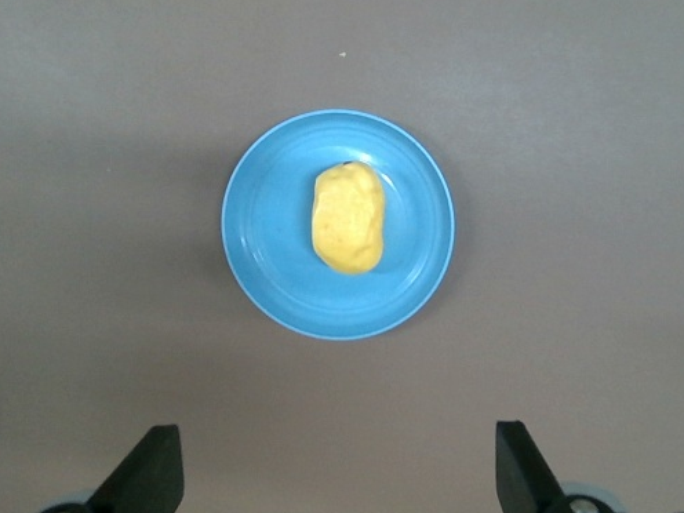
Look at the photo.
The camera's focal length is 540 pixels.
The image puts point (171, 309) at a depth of 0.507 meters.
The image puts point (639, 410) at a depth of 0.481 meters.
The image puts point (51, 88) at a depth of 0.474 meters.
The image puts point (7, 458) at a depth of 0.559 meters.
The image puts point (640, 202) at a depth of 0.442 meters.
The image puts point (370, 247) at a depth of 0.425 meters.
